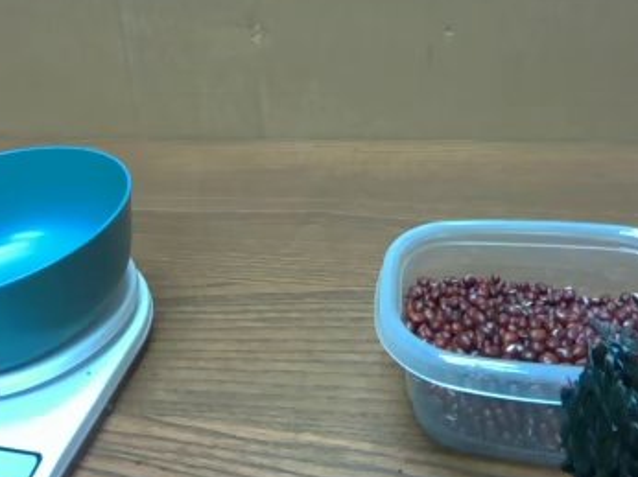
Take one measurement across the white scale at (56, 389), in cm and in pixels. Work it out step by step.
Real size: about 4.5 cm
Edges: (32, 361), (106, 407)
Apparent size = sqrt((106 - 32)^2 + (407 - 361)^2) = 87 px
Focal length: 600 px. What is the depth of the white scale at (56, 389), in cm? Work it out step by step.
Distance from the camera = focal length * real size / apparent size = 600 * 4.5 / 87 = 31.0 cm
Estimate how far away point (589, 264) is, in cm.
32.4
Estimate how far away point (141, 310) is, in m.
0.368
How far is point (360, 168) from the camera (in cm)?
57.6
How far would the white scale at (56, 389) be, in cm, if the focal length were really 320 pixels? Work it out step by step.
Distance from the camera = focal length * real size / apparent size = 320 * 4.5 / 87 = 16.6 cm
